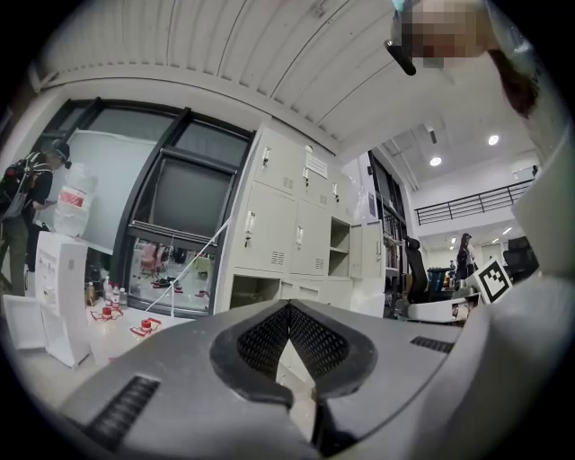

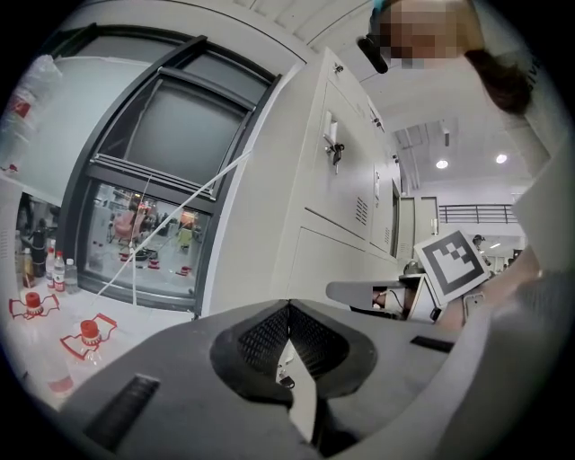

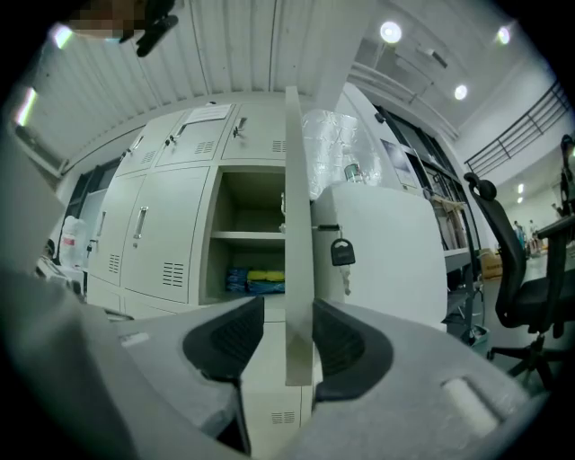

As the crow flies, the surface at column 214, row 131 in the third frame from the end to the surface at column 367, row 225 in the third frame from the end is 2.09 m.
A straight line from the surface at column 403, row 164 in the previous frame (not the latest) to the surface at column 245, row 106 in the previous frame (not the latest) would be 5.90 m long.
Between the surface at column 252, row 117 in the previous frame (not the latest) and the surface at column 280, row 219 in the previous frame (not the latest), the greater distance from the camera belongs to the surface at column 252, row 117 in the previous frame (not the latest).
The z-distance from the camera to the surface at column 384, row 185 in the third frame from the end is 3.81 m.
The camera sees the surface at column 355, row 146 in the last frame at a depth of 0.57 m.
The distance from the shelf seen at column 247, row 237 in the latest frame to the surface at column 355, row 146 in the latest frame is 0.66 m.
